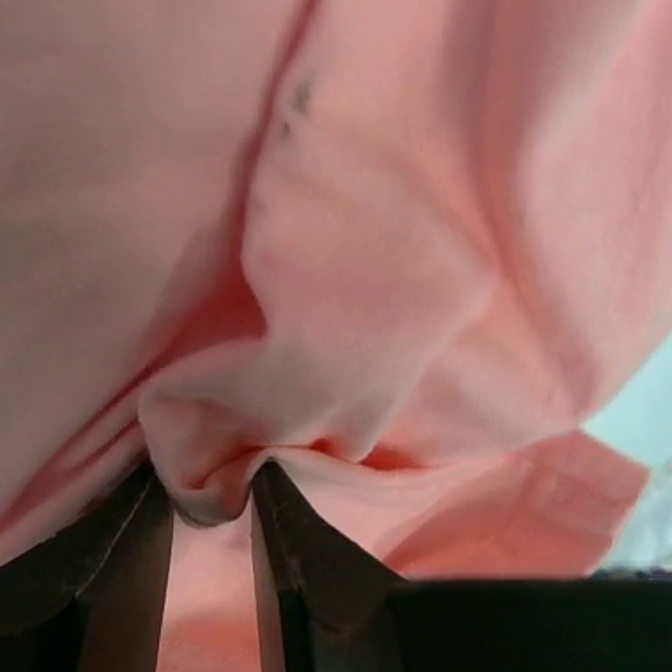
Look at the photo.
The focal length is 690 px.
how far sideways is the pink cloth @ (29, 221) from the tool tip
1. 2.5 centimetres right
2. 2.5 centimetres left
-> 2. 2.5 centimetres left
